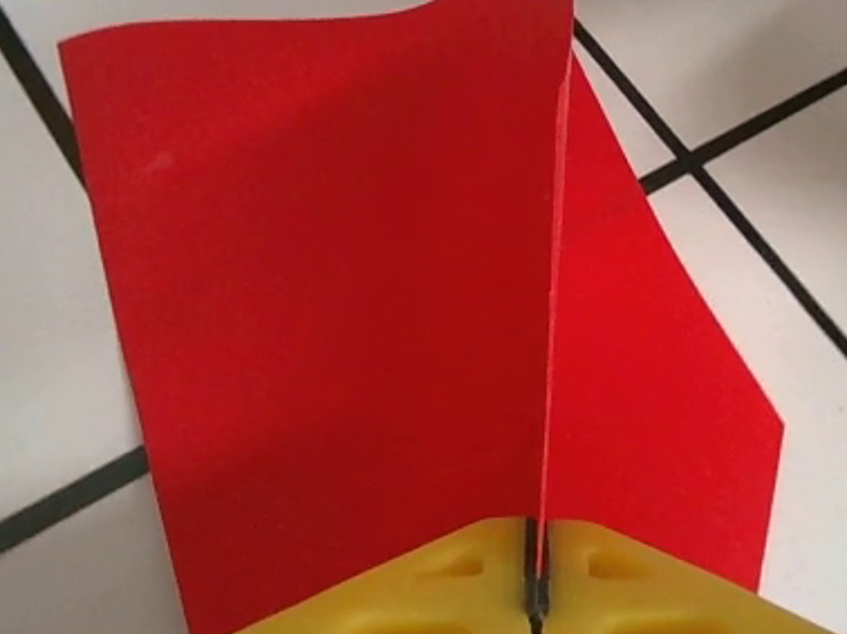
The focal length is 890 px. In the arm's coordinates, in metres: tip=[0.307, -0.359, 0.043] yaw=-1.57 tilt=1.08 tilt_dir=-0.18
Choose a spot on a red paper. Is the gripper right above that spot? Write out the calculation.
Red paper: at (357, 216)
Where the gripper would land: (456, 624)
Offset right in the image ~ -0.020 m
Offset up in the image ~ 0.062 m
Image right, in the arm's axes = (cos(yaw), sin(yaw)) = (cos(-1.57), sin(-1.57)) = (0.001, -1.000)
Image up, in the arm's axes = (-sin(yaw), cos(yaw)) = (1.000, 0.001)
Move = offset right * image right + offset up * image up = -0.020 * (0.001, -1.000) + 0.062 * (1.000, 0.001) = (0.062, 0.020) m
Goal = tip + move = (0.307, -0.359) + (0.062, 0.020) = (0.369, -0.339) m
Length of the move = sqrt(0.062**2 + 0.020**2) = 0.065 m
Lined up (within 0.02 m)? 0.065 >= 0.02, so no
